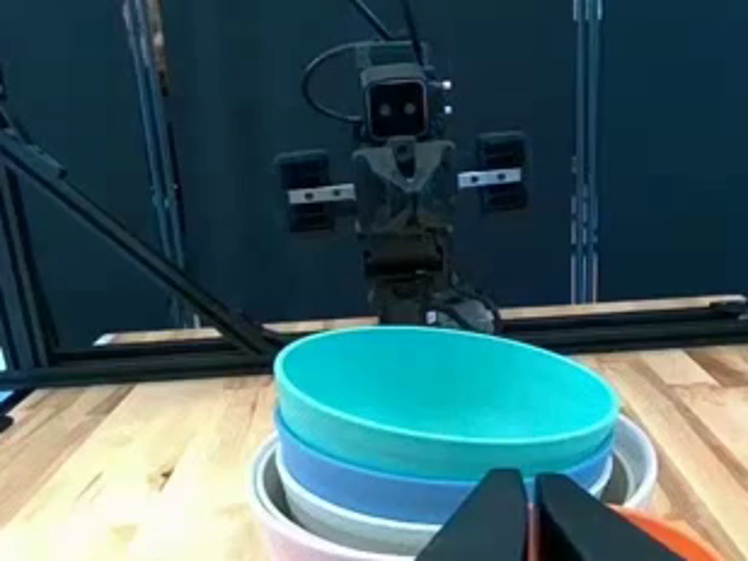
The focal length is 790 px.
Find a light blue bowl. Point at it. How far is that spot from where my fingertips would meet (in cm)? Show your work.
Where the fingertips would meet: at (528, 513), depth ≈ 10.9 cm
Light blue bowl: at (424, 402), depth ≈ 40.5 cm
Ahead = object depth - fingertip depth = 40.5 - 10.9 = 29.6 cm
Right of the fingertips ≈ -2.4 cm
Down from the fingertips ≈ -0.7 cm
Total distance = √(ahead² + right² + down²) = √(29.6² + (-2.4)² + (-0.7)²) = 29.7 cm
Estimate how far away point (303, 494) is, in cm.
30.3
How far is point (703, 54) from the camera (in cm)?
151.5
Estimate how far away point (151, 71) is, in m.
1.555
